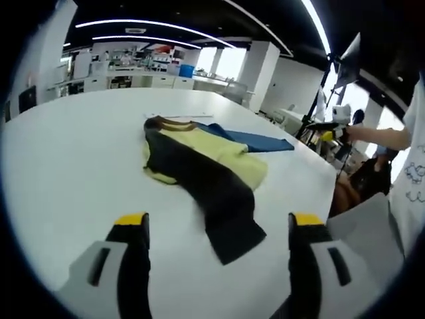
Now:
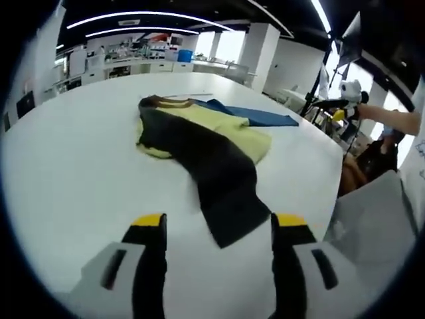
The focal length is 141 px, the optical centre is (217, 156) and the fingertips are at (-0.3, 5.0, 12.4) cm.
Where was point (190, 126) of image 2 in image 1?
[196, 156]
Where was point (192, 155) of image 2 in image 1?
[197, 184]
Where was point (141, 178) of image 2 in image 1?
[149, 201]
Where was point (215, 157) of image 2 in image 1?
[219, 187]
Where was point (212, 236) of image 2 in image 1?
[215, 254]
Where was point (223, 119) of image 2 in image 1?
[224, 147]
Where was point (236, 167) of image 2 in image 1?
[237, 197]
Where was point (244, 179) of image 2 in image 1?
[243, 206]
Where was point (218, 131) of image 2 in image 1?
[220, 161]
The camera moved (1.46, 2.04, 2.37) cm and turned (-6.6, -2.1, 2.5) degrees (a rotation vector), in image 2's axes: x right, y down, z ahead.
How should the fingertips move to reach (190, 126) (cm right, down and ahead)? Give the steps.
Same point in image 1: (196, 156)
Lens distortion: small
With the camera's turn undone = (196, 156) rotated by (6.6, 2.1, -2.5) degrees = (201, 141)
Shift in y = 141 - 126 = 15 px
Pixels from centre = 141 - 156 = -15 px
Depth = (focal length × move down - pixels from centre × move ahead) / shift = (141 × 2.04 - (-15) × 2.37) / 15 = (287.64 - (-35.55)) / 15 = 323.19 / 15 = 21.5 cm
Right of the camera ≈ -4.3 cm
Down from the camera ≈ -4.7 cm
From the fingertips = (right, down, depth) - fingertips = (-4.3, -4.7, 21.5) - (-0.3, 5.0, 12.4) = (-4.0, -9.7, 9.1) cm
Would closing now pinch that exact spot? no
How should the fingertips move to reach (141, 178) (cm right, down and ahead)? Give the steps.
Same point in image 1: (149, 201)
Lens distortion: large, but it has little effect on this depth
With the camera's turn undone = (149, 201) rotated by (6.6, 2.1, -2.5) degrees = (159, 186)
Shift in x = 159 - 141 = 18 px
Pixels from centre = 159 - 217 = -58 px
Depth = (focal length × move right - pixels from centre × move ahead) / shift = (141 × 1.46 - (-58) × 2.37) / 18 = (205.86 - (-137.46)) / 18 = 343.32 / 18 = 19.1 cm
Right of the camera ≈ -11.8 cm
Down from the camera ≈ 3.4 cm
From the fingertips = (right, down, depth) - fingertips = (-11.8, 3.4, 19.1) - (-0.3, 5.0, 12.4) = (-11.5, -1.6, 6.7) cm
Would closing now pinch that exact spot? no
